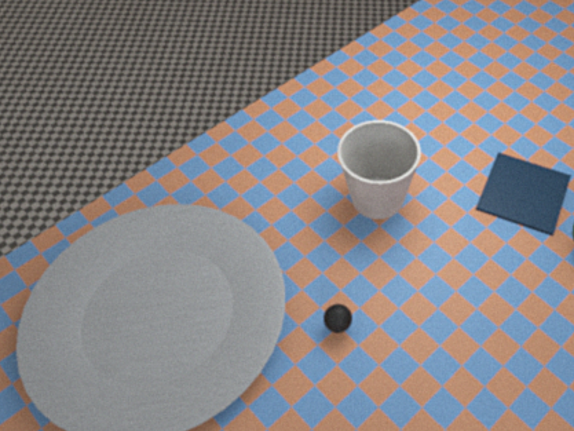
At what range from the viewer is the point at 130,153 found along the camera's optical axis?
194.4cm

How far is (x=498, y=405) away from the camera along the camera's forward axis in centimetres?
52.5

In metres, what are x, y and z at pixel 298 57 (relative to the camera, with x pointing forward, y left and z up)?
(2.136, -0.047, 0.586)

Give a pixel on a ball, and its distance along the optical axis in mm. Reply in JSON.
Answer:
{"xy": [337, 318], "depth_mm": 569}

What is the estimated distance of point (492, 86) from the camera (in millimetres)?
771

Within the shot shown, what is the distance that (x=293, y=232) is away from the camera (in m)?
0.670

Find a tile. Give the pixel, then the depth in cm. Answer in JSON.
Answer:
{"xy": [523, 193], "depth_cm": 65.5}

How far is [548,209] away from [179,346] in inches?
17.41

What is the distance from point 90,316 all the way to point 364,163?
342 mm

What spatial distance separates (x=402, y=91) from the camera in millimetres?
782

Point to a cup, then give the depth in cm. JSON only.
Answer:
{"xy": [379, 163], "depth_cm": 68.0}

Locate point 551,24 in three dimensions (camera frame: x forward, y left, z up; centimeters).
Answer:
(83.4, -41.0, 30.0)

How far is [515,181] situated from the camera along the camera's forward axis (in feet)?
2.189

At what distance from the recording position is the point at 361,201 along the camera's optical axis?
641 millimetres

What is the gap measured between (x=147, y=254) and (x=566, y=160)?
1.714 feet

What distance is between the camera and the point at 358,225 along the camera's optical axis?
664 mm
